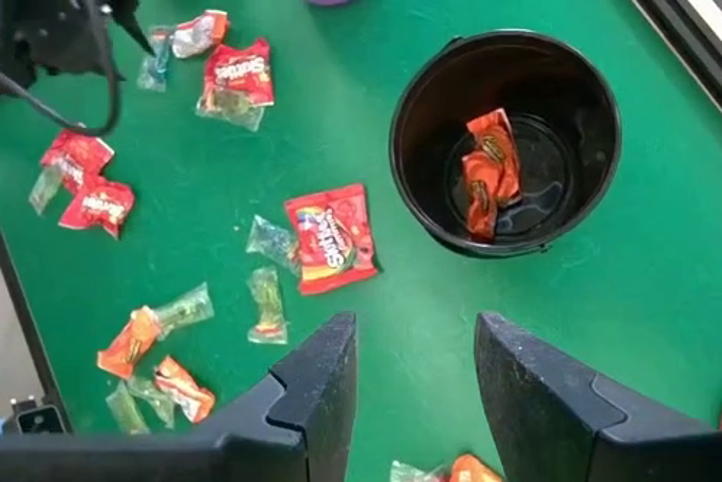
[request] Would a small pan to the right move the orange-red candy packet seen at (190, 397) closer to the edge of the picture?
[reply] Yes.
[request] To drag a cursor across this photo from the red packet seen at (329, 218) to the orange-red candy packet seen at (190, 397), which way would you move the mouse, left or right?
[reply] Left.
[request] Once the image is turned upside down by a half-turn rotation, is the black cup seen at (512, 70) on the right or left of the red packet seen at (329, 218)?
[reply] Left.
